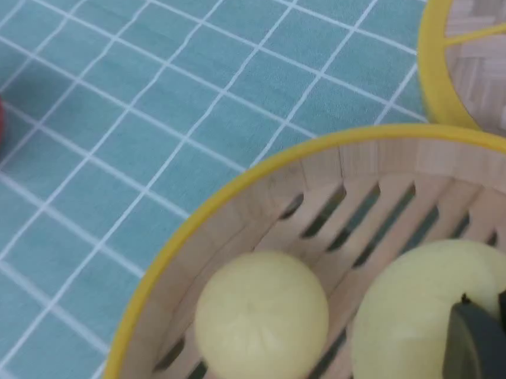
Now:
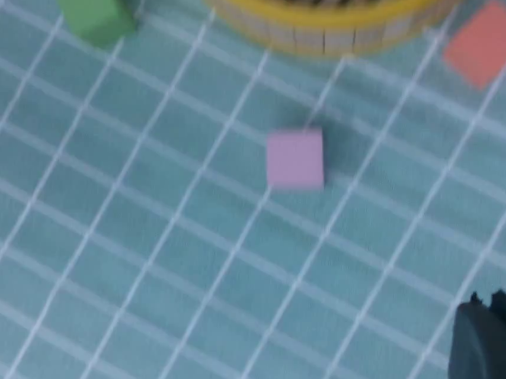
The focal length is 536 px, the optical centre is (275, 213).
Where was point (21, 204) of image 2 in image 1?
out of view
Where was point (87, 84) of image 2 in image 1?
out of view
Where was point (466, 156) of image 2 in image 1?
out of view
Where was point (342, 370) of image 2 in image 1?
out of view
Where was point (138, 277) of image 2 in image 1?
out of view
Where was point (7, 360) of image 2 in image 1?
out of view
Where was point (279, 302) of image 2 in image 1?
out of view
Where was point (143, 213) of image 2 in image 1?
out of view
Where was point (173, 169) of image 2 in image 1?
out of view
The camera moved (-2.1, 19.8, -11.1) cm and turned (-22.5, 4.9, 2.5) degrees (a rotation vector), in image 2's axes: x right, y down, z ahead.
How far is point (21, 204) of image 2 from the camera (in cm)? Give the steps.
Match in image 1: out of view, so can't triangulate
Estimated depth ≈ 43.3 cm
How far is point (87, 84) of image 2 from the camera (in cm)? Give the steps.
Match in image 1: out of view, so can't triangulate
Estimated depth ≈ 43.2 cm
